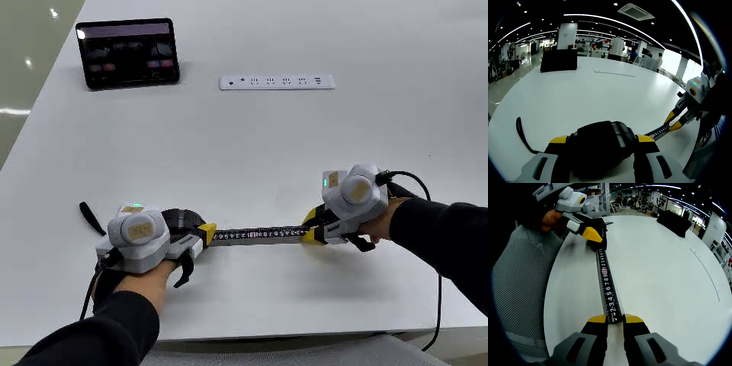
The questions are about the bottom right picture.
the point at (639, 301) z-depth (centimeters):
13.8
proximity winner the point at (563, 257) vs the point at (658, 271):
point at (658, 271)
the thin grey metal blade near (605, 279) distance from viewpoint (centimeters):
15.4
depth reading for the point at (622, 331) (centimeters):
11.0
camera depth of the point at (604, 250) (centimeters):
20.4
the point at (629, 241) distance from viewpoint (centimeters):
24.6
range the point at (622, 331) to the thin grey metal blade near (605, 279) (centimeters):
10.0
